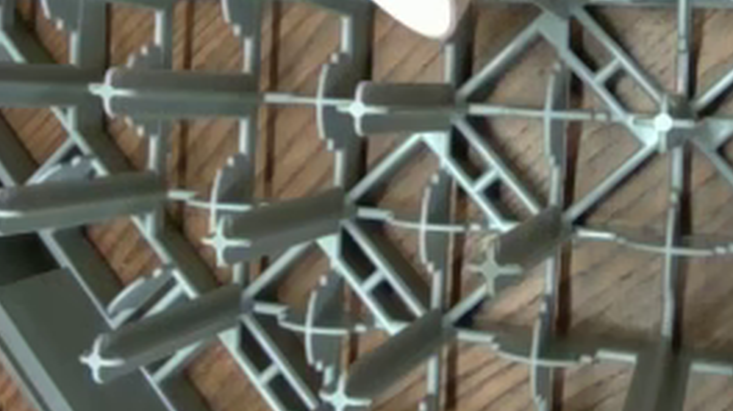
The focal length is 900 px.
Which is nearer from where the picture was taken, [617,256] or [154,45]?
[617,256]

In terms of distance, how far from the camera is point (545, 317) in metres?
0.30

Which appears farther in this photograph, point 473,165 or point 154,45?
point 154,45

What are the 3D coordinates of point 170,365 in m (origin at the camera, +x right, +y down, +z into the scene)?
(-0.073, 0.059, 0.353)

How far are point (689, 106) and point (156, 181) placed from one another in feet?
0.63

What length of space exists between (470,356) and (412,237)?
0.149 ft

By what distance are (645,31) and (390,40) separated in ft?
0.29

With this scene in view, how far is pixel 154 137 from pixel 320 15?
0.08 m

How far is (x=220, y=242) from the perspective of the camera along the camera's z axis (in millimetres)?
247

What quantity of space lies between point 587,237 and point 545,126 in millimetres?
39

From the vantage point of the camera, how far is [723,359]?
0.28 meters

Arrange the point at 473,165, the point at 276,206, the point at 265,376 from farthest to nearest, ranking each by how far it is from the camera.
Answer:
the point at 265,376, the point at 473,165, the point at 276,206

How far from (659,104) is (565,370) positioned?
0.310 feet

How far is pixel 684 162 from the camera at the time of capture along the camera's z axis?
0.920 feet

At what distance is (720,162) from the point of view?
0.895 ft

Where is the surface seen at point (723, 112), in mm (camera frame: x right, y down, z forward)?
(113, -29, 275)

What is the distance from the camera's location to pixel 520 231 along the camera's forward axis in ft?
0.91

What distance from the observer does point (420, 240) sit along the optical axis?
1.031ft

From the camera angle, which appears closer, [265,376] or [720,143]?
[720,143]

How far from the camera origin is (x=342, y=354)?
331 mm

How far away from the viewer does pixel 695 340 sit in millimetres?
288

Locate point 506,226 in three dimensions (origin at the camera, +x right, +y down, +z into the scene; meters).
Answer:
(0.048, 0.007, 0.301)

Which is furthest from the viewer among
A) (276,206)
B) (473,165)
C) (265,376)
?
(265,376)
